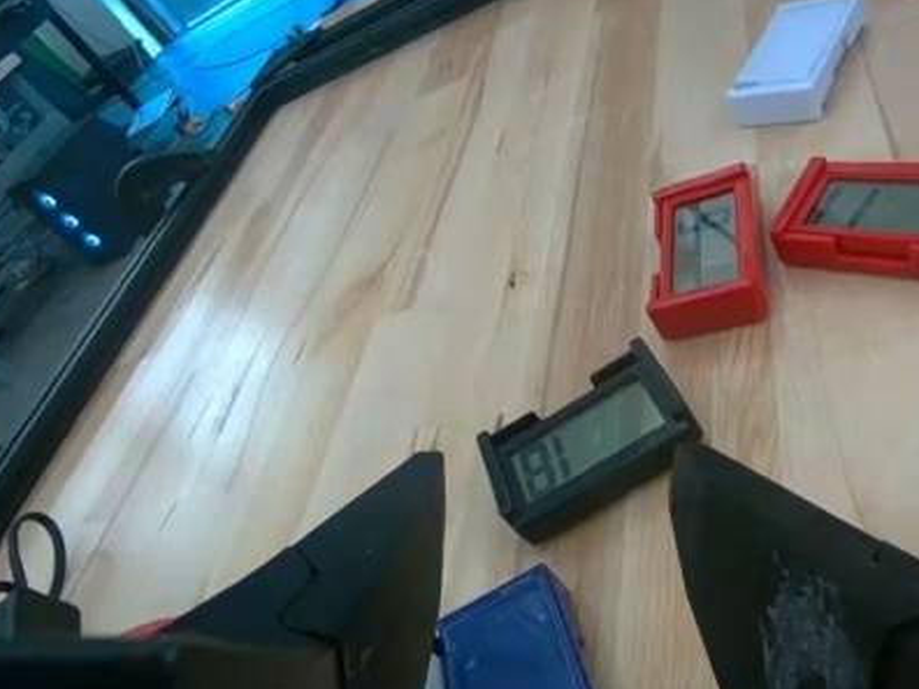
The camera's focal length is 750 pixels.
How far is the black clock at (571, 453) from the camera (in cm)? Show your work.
Actual size ≈ 6.1 cm
Opposite edges: (496, 499), (676, 389)
Size in the image = √((676 − 496)² + (499 − 389)²) = 211 px
Depth = focal length × actual size / size in the image = 750 × 6.1 / 211 = 21.7 cm
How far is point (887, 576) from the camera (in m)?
0.067
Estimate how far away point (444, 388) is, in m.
0.292
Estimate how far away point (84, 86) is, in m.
3.835
